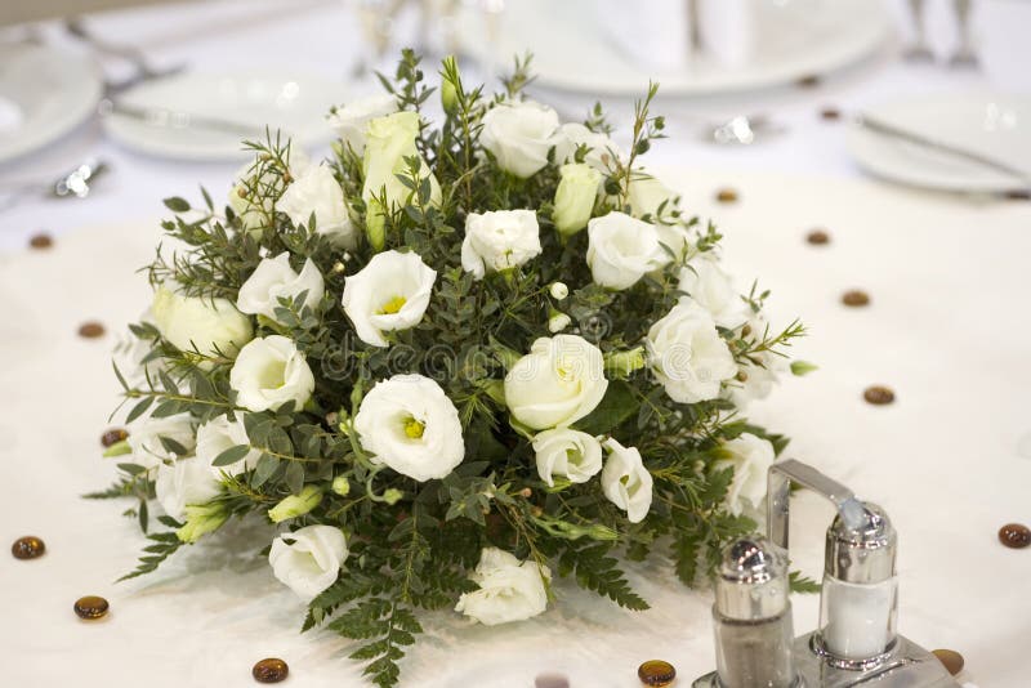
> Estimate depth: the white plate seen at 232,106. Report lengths in meters. Digits only.
1.51
> Is the white lisianthus flower seen at 389,166 located more distant from the camera compared to the cutlery seen at 175,119? Yes or no?
No.
> How far away from the viewer does pixel 532,128 sit in meters? Digits only.
1.06
> Find the depth of the silver fork seen at 121,53. Report lengths in meters. Digits only.
1.61
> Is pixel 14,559 or is pixel 532,48 the farther one from the camera?
pixel 532,48
